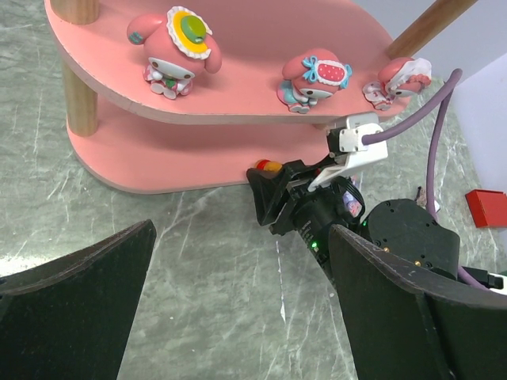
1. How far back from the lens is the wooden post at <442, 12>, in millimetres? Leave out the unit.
333
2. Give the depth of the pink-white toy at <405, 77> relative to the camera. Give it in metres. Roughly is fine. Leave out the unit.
0.29
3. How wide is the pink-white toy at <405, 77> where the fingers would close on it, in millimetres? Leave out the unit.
37
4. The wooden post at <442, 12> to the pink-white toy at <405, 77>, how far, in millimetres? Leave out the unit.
113
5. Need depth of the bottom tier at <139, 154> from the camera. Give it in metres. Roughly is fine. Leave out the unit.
0.38
